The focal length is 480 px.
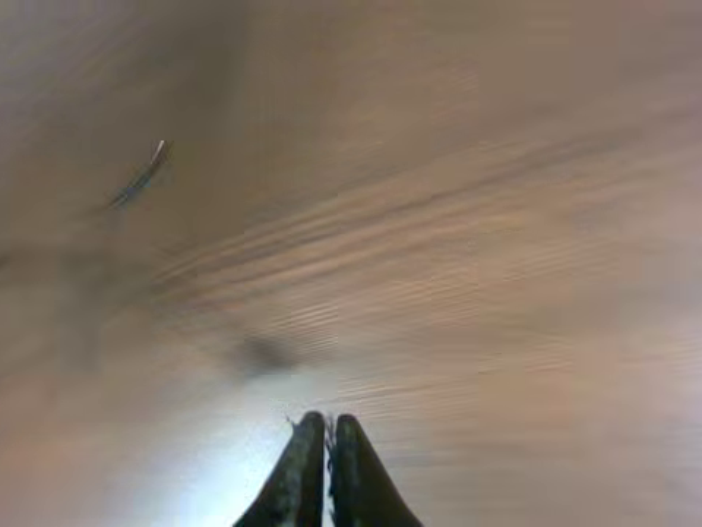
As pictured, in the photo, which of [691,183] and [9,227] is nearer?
[691,183]

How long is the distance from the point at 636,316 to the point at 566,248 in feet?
0.13

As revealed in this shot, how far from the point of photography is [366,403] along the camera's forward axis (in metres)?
0.26

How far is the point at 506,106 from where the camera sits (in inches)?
8.18

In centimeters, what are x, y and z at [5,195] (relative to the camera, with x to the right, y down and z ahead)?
(-27.3, -5.4, 36.1)

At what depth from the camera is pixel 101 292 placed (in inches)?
12.99

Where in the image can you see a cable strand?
(141, 182)

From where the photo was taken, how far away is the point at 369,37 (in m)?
0.23

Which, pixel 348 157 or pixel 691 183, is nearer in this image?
pixel 691 183

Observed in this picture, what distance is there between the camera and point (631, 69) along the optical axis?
0.618 feet

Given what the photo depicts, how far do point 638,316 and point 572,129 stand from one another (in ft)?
0.27

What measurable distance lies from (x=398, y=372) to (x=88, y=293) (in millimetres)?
236

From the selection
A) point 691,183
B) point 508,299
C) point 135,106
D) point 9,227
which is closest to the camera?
point 691,183

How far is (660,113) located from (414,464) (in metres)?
0.20

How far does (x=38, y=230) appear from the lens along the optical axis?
0.35 meters

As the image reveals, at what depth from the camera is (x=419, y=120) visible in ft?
0.73

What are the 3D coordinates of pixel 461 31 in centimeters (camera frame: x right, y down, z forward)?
(4.9, -10.3, 21.1)

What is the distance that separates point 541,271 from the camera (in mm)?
212
